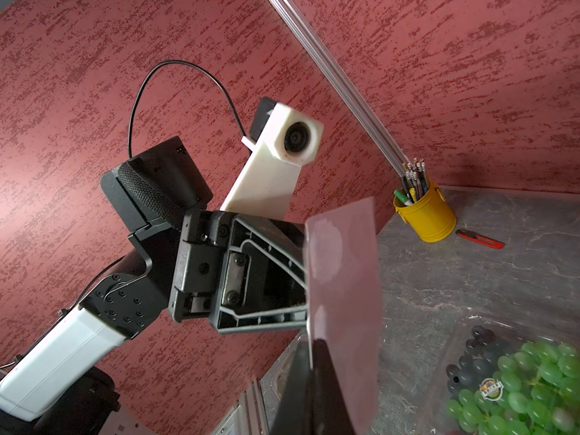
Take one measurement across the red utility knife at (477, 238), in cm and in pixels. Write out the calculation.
True size: about 9.5 cm
Opposite edges: (456, 230), (502, 247)
Apparent size = sqrt((502 - 456)^2 + (247 - 230)^2) = 49 px
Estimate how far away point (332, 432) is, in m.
0.06
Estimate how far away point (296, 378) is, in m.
0.08
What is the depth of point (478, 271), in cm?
50.7
